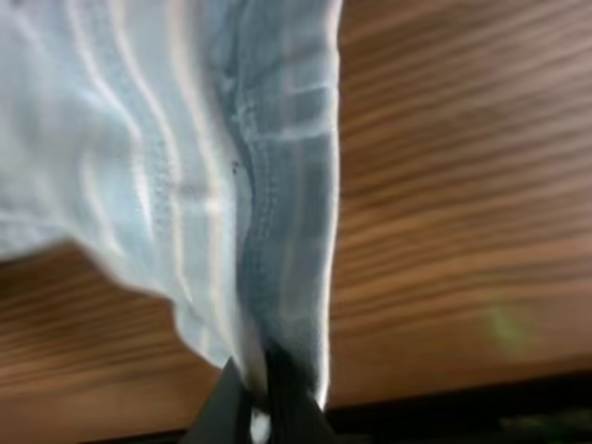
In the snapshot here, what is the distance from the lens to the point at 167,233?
15.2 cm

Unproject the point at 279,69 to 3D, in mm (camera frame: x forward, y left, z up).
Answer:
(111, 5, 42)

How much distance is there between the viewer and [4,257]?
0.167m

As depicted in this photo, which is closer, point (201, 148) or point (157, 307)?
point (201, 148)

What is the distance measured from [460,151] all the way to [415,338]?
0.114 metres

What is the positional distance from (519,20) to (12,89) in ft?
0.472

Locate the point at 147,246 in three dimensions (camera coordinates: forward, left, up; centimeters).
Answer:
(15.6, 6.0, -1.0)

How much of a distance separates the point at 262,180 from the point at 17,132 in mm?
82

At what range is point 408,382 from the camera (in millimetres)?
247

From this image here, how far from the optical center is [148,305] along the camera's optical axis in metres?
0.193

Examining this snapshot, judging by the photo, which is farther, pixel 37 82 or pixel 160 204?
pixel 160 204

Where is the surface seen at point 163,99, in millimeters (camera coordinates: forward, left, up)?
(116, 40, 37)

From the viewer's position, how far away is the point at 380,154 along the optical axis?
0.439 feet

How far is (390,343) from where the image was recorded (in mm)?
215

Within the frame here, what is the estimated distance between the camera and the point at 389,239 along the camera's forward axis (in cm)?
16.1

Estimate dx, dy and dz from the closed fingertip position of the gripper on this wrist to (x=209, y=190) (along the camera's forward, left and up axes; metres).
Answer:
(0.044, 0.024, 0.046)

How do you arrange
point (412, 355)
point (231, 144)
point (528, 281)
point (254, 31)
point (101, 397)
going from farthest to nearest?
point (101, 397) > point (412, 355) > point (528, 281) > point (231, 144) > point (254, 31)

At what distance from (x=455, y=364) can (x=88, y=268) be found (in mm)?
200

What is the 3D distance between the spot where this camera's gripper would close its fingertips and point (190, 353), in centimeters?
14.6

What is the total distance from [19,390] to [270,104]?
0.937 feet

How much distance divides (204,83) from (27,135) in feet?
0.211

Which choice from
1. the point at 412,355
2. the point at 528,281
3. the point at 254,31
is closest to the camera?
the point at 254,31

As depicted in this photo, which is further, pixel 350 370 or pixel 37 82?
pixel 350 370

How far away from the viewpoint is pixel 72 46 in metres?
0.106

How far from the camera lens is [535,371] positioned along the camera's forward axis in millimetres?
234

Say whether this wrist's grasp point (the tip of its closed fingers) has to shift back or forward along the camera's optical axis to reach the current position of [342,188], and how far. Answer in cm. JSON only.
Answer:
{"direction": "forward", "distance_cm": 4.9}

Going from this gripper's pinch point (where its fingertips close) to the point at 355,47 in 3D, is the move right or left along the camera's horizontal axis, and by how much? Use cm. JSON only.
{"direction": "right", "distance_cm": 2.3}
